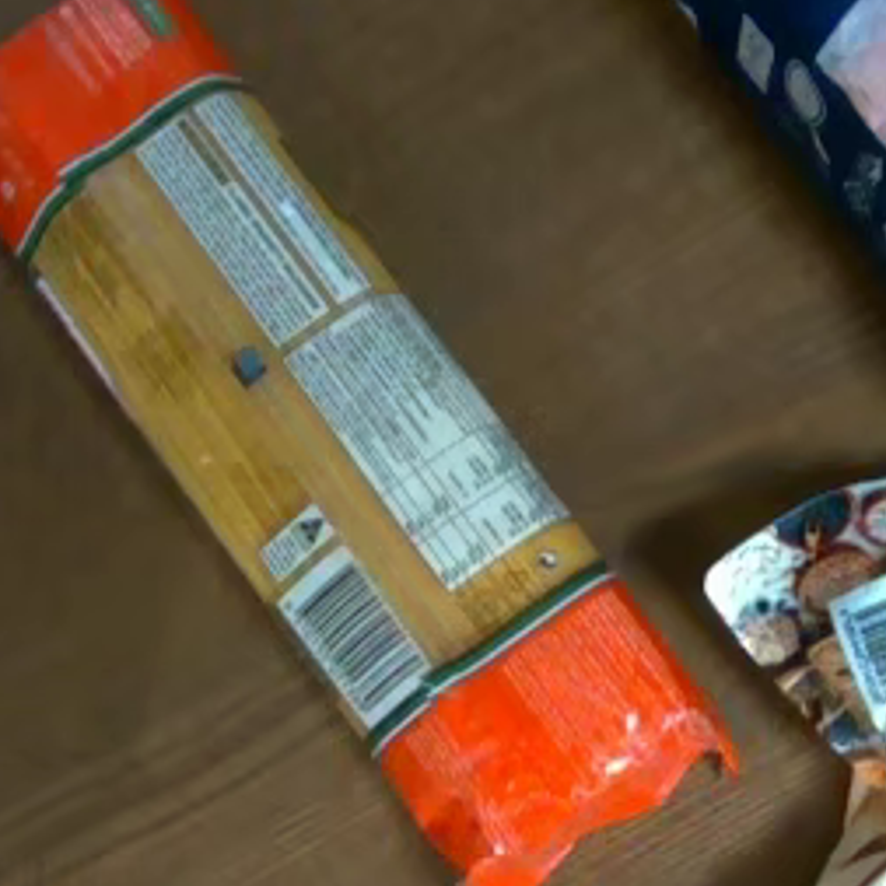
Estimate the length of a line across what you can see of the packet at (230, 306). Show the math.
Physical size ≈ 28.3 cm
Edge pixels: (31, 25), (598, 826)
Apparent size = √((598 − 31)² + (826 − 25)²) = 981 px
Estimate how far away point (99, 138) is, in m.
0.33
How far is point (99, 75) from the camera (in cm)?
32.6
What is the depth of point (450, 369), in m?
0.32
